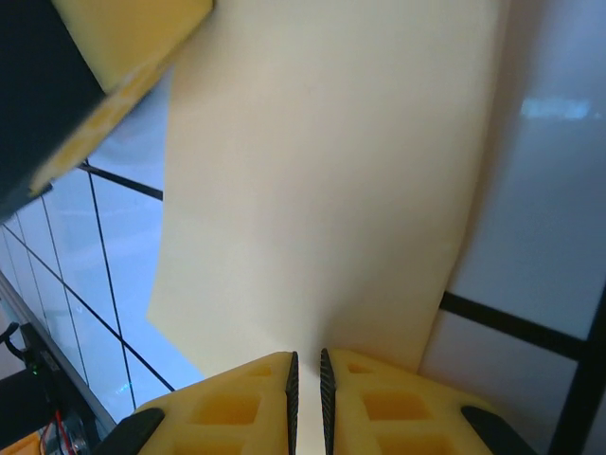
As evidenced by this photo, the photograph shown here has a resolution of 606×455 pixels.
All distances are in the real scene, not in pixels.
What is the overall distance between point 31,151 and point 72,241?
0.189 metres

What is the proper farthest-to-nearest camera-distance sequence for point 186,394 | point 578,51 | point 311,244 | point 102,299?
point 102,299 → point 311,244 → point 186,394 → point 578,51

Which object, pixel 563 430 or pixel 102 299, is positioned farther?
pixel 102 299

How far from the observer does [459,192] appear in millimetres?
64

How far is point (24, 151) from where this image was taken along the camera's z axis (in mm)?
69

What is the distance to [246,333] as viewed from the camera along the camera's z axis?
4.70 inches

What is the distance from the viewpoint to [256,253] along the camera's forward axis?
4.16 inches

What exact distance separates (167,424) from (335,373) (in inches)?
1.28

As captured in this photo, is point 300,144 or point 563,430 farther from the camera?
point 300,144

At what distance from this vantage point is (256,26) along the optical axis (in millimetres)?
84

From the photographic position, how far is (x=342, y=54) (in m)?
0.071

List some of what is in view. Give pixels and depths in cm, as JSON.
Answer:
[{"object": "sheet", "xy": [322, 190], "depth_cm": 8.3}]

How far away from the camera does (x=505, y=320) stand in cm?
6.4

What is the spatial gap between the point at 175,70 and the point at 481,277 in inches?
3.87

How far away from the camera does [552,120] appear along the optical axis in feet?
0.172

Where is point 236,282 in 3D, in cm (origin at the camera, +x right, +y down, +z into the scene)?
(-2.1, 1.6, 11.6)

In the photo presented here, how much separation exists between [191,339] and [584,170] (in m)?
0.139

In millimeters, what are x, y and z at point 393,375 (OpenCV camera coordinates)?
(18, 29, 75)
